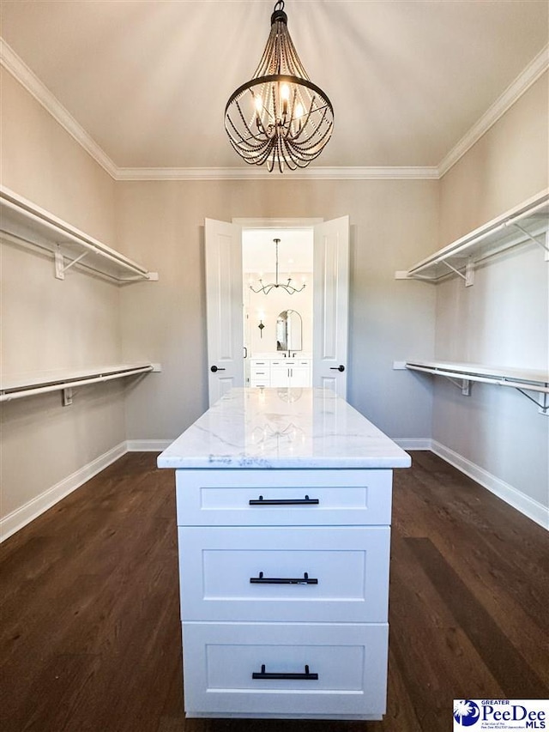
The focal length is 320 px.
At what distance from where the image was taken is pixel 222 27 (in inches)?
70.5

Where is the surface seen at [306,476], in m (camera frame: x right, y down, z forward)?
(0.09, 0.30, 0.86)

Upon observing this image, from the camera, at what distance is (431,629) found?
1.29 m

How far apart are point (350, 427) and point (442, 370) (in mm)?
2053

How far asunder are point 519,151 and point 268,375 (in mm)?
4861

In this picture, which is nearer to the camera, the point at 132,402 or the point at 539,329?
the point at 539,329

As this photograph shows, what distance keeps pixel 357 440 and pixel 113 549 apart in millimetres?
1634

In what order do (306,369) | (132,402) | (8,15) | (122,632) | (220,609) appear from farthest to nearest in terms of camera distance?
(306,369) → (132,402) → (8,15) → (122,632) → (220,609)

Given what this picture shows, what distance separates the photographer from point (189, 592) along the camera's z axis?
34.8 inches

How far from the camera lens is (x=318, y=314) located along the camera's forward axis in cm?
317

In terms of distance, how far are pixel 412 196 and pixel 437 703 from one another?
3.69 m

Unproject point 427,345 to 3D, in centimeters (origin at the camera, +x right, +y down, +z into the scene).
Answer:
(160, -21, 336)

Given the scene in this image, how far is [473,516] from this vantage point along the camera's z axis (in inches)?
83.4

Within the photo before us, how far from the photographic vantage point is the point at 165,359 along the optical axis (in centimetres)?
337

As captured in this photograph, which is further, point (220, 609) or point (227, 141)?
point (227, 141)

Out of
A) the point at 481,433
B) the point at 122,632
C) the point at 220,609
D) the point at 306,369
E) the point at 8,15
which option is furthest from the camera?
the point at 306,369

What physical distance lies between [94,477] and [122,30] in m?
3.07

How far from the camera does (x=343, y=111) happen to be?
8.02ft

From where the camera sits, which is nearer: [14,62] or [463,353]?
[14,62]

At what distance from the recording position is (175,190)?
10.7 feet

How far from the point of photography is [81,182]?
269cm

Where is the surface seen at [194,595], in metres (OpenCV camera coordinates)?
(-0.22, 0.63, 0.88)
